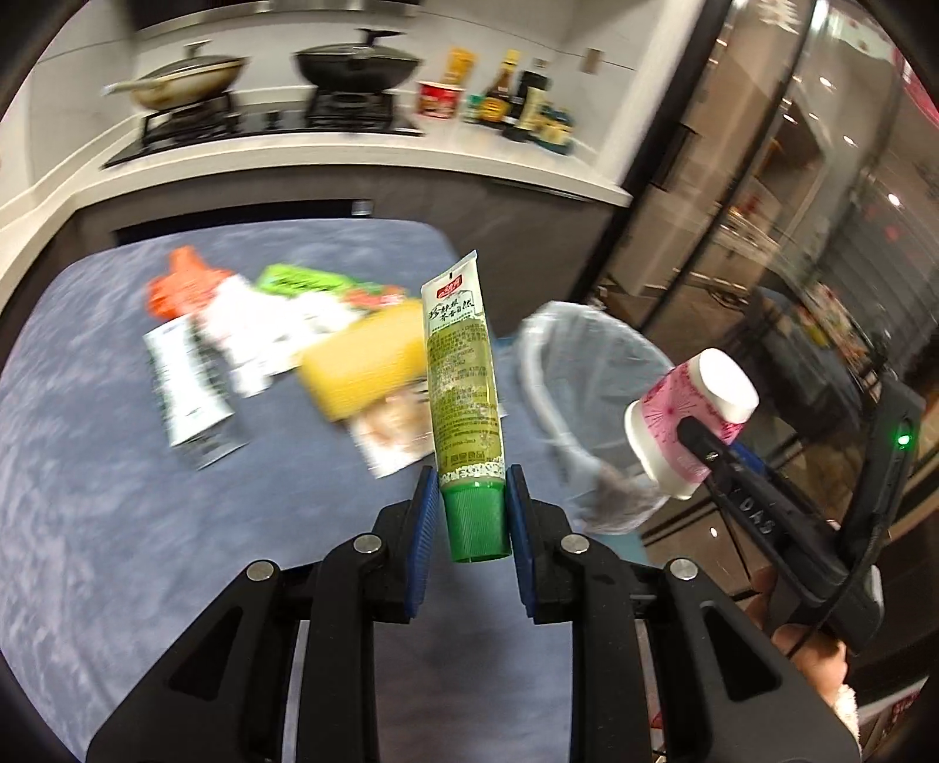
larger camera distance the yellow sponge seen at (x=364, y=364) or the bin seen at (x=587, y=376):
bin
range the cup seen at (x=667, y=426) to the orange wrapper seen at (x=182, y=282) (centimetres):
43
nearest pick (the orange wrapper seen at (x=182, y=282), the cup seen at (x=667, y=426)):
cup
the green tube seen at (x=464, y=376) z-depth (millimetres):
129
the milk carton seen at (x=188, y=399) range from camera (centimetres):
19
